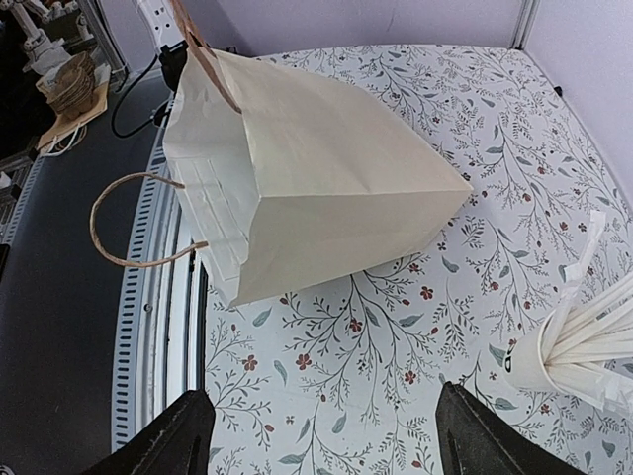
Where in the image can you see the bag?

(307, 178)

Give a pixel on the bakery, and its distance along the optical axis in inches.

no bakery in this image

